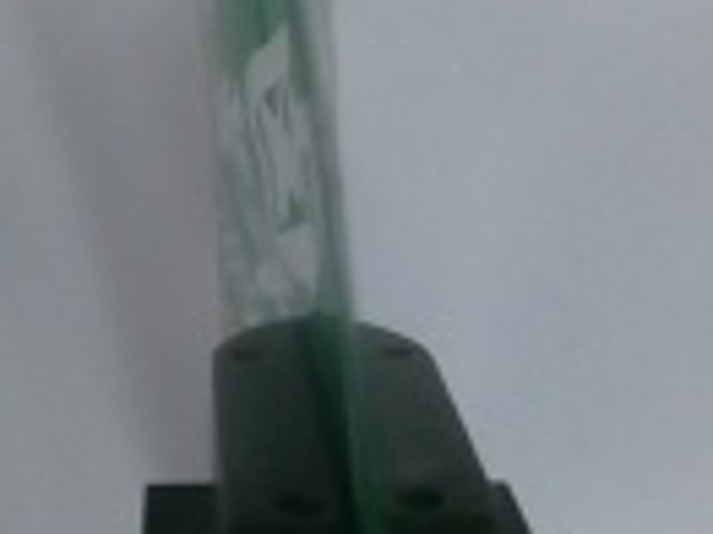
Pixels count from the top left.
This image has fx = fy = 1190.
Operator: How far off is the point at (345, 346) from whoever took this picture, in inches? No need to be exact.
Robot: about 4in
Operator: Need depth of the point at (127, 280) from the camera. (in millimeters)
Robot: about 262mm
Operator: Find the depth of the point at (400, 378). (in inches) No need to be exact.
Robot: about 4in
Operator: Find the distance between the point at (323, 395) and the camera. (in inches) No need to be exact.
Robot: about 4in
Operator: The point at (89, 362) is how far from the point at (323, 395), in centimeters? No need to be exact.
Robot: about 17cm
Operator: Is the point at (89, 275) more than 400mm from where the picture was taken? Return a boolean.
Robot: false
